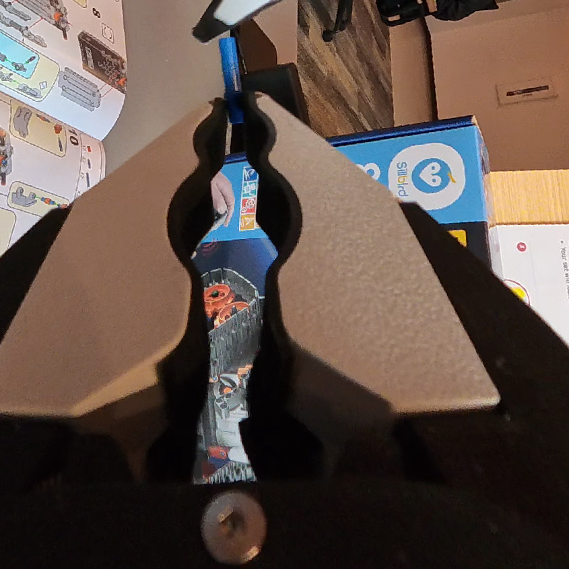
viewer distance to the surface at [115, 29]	32.9 centimeters
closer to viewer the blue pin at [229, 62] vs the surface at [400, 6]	the blue pin at [229, 62]
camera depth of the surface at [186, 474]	35.8 centimeters
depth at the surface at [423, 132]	32.8 centimeters
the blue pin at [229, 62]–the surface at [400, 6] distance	314.7 centimeters
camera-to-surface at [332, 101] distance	318.2 centimeters
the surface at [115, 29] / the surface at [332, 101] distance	304.1 centimeters
